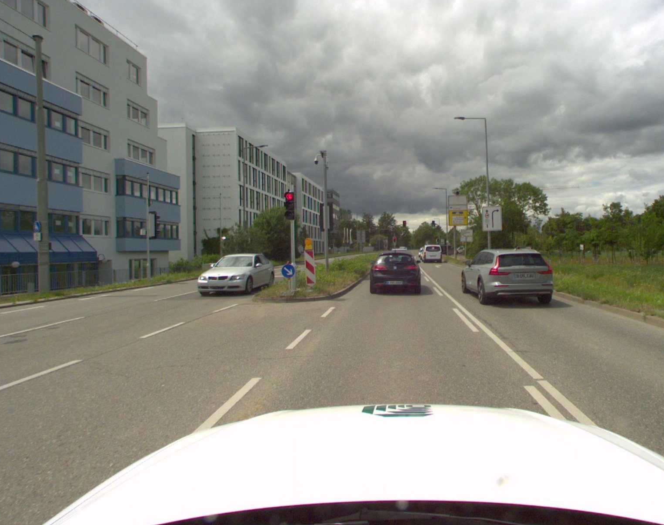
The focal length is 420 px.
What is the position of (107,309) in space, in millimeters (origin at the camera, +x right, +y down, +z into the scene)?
(-6193, 1281, 13049)

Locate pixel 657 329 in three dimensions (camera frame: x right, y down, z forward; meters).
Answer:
(5.75, 1.19, 6.74)

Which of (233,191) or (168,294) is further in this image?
(233,191)

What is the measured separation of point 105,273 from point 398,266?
110 feet

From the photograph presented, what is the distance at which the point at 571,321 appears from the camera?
25.7ft

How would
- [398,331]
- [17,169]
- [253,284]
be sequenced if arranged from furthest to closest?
[17,169] → [253,284] → [398,331]

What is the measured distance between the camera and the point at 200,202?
63.0 meters

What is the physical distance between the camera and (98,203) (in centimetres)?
3783

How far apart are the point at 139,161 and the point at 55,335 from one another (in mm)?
38495

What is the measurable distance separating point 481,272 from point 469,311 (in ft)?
5.51

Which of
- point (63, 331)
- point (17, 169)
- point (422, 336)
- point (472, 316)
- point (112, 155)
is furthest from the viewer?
point (112, 155)

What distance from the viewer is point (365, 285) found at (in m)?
16.8

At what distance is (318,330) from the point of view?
26.4 feet

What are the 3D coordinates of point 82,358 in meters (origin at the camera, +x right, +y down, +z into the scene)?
(-3.59, 1.38, 6.87)

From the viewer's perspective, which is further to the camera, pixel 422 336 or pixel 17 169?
pixel 17 169

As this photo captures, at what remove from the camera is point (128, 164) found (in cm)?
4011

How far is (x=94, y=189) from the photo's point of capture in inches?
1570

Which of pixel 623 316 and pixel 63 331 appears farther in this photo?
pixel 63 331

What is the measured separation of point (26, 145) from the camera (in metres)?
30.4

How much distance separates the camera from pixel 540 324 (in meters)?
7.64

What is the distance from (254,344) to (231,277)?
9.24m

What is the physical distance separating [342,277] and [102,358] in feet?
38.0

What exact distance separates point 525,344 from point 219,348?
15.6 ft
